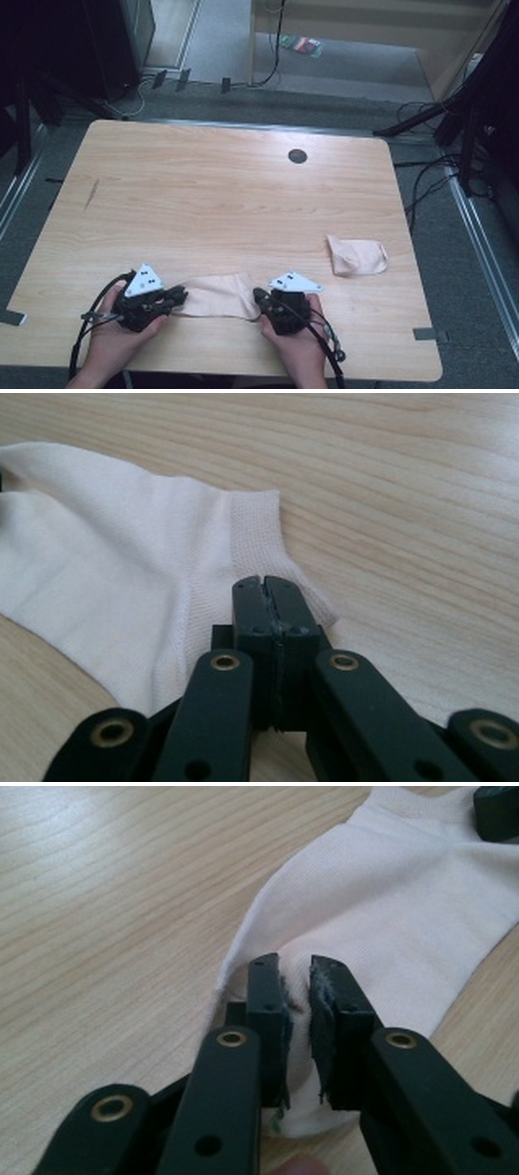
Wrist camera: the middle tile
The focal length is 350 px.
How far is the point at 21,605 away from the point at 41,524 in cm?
3.8

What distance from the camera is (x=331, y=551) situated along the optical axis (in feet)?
0.409

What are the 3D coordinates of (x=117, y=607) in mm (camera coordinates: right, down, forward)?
(-51, 7, 123)

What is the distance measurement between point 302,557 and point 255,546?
2.4cm

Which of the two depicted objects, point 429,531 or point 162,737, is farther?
point 429,531

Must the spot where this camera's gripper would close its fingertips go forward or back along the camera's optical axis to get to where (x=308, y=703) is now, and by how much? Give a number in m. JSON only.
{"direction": "back", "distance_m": 0.036}

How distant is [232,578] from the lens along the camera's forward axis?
0.329 feet

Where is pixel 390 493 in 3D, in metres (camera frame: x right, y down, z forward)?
(0.048, -0.035, 0.133)

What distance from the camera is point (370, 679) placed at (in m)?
0.068

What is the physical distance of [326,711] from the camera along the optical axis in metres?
0.064

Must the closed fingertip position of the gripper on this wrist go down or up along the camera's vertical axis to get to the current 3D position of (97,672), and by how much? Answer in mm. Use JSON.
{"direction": "down", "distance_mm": 22}

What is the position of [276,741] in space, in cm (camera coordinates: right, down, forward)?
(0.4, 3.9, 9.0)

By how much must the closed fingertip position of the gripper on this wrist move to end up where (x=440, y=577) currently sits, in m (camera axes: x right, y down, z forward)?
(0.056, -0.010, 0.001)

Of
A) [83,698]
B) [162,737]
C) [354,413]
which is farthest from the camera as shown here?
[354,413]

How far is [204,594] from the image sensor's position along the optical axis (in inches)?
3.85

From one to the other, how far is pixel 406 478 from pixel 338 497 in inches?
1.02

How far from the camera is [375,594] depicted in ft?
0.375

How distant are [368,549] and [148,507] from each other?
0.082 metres

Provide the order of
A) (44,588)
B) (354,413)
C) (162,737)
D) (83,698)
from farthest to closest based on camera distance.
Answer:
(354,413) → (44,588) → (83,698) → (162,737)

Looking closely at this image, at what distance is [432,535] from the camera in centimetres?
12.2

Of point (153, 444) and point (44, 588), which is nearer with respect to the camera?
point (44, 588)

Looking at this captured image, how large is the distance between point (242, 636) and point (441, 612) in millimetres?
67

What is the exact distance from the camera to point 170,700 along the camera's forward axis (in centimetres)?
8.5

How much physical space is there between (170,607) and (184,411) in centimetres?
12.4

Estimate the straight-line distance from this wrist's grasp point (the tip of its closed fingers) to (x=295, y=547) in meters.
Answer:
0.028

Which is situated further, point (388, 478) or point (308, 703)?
point (388, 478)

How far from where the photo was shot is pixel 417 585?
0.374 ft
